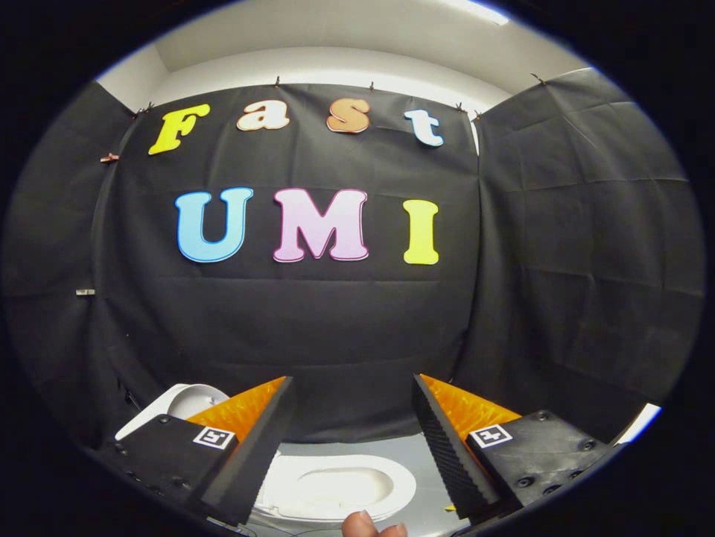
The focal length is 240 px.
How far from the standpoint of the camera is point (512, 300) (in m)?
0.86

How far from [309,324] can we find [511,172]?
118.2 cm

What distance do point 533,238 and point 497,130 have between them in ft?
2.37

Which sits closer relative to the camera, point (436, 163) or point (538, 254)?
point (538, 254)

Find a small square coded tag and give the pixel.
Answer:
(214, 437)

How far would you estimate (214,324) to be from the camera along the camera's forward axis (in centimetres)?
79.0

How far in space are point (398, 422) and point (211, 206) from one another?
4.864 feet

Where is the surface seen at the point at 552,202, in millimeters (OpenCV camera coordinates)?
(776, -307, 677)

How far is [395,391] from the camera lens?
999 millimetres

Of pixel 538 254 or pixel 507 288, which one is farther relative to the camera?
pixel 507 288

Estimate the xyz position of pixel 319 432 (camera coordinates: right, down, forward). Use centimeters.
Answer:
(-19.5, 94.6, 92.3)

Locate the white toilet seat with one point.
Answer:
[395,488]

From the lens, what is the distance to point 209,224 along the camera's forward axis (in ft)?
2.54

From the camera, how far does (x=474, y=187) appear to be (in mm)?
1030

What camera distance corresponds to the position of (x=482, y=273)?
3.324 feet

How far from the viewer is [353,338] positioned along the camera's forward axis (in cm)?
92.5

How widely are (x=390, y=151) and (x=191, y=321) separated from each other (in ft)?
3.84

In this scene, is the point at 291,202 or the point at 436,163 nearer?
the point at 291,202

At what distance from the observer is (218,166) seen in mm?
767
